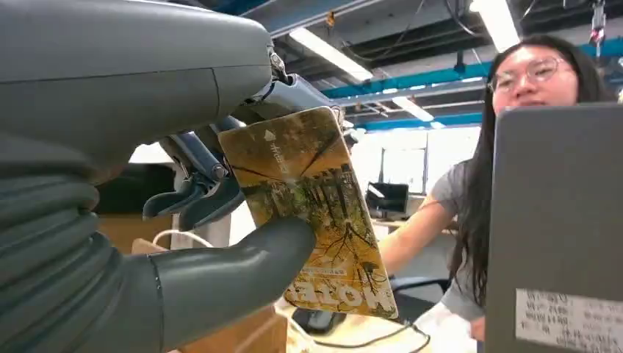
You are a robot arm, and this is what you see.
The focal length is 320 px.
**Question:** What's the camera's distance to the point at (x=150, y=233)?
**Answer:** It's about 72.1 centimetres away.

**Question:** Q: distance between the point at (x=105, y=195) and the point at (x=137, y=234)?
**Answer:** About 11.4 centimetres.

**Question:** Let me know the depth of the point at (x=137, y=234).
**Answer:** The depth is 69.7 centimetres.

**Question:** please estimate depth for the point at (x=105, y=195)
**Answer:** 63.4 centimetres.

